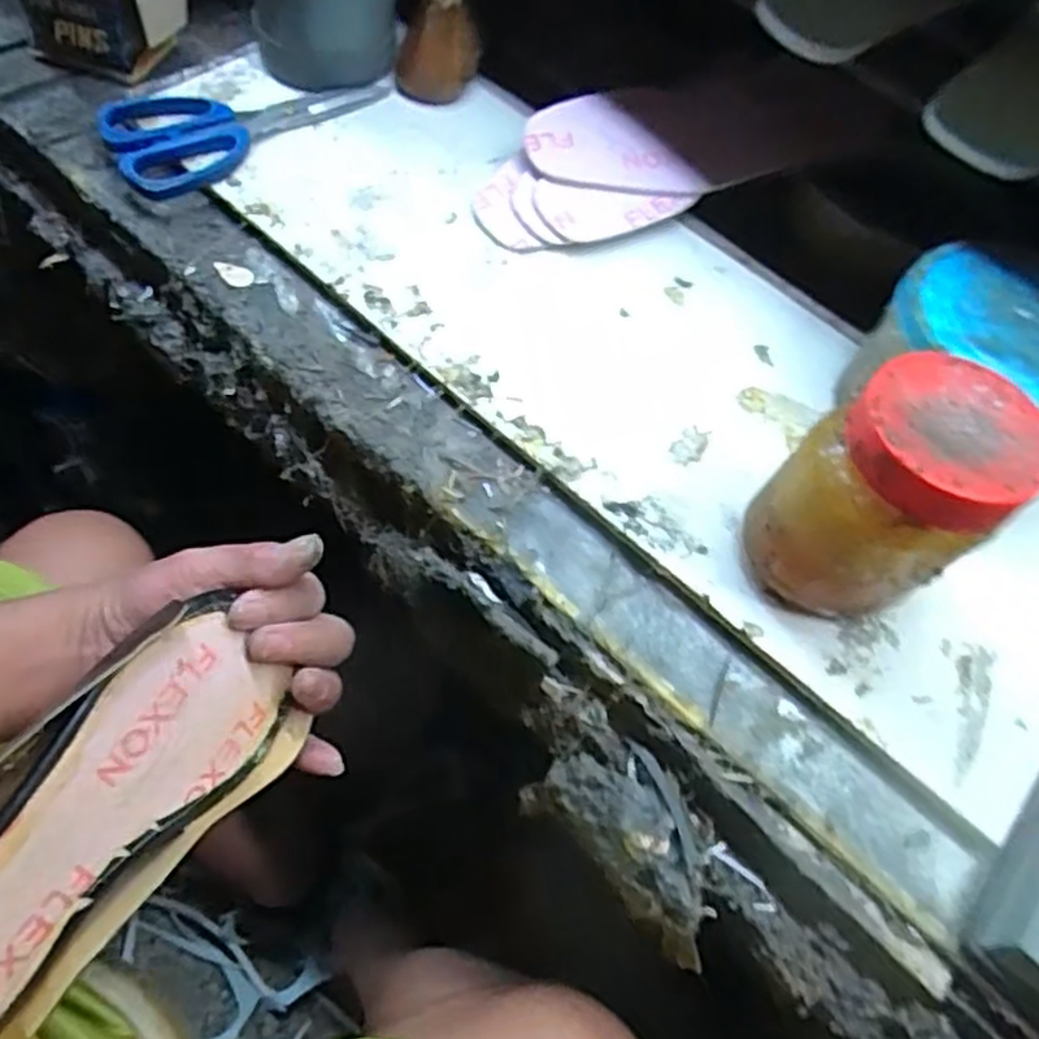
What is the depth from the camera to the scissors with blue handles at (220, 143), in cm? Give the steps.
Opposite edges: (97, 112), (389, 94)
True size across the line of sight ≈ 18.5 cm
Size in the image = √((389 - 97)² + (112 - 94)²) = 293 px
Focal length ≈ 830 px
Distance from the camera = focal length · true size / size in the image = 830 · 18.5 / 293 = 52.4 cm
